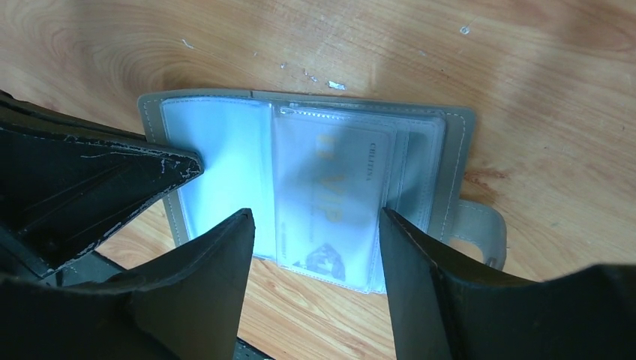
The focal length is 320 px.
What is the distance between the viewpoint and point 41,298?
3.8 centimetres

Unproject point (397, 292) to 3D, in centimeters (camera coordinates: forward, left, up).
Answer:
(10.4, -2.7, -3.7)

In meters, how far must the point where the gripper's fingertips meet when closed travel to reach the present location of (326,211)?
0.02

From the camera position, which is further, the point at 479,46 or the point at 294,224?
the point at 294,224

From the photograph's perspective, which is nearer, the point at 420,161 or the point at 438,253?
the point at 438,253

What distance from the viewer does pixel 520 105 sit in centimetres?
12.3

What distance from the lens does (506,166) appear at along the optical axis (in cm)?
13.3

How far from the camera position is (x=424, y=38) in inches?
4.89

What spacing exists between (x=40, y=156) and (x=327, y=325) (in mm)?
180

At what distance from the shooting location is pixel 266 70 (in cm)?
15.1

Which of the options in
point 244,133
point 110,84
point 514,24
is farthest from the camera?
point 110,84

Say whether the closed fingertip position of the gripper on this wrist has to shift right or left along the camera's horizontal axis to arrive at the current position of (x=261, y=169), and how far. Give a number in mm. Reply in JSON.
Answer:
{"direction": "left", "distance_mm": 22}

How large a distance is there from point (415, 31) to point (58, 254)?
6.89 inches

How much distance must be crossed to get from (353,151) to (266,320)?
153 millimetres

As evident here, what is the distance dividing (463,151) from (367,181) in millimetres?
43

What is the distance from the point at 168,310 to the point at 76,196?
0.363 ft

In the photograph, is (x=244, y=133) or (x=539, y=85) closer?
(x=539, y=85)

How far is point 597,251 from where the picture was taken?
0.14 m

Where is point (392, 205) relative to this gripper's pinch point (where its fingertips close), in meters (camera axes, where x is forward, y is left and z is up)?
(0.001, -0.042, 0.005)

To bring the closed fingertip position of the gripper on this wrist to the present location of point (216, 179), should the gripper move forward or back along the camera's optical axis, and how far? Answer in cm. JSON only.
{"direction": "forward", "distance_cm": 3.1}

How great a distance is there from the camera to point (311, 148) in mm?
152

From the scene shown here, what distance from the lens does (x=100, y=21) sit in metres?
0.17

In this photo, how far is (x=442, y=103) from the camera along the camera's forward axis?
132mm

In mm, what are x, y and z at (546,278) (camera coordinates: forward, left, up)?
(148, -108, -47)

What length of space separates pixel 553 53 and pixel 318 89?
0.09 m

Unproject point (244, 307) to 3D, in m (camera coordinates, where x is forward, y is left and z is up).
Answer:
(0.233, 0.051, -0.094)

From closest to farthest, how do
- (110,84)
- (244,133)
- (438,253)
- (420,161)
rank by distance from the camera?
(438,253), (420,161), (244,133), (110,84)
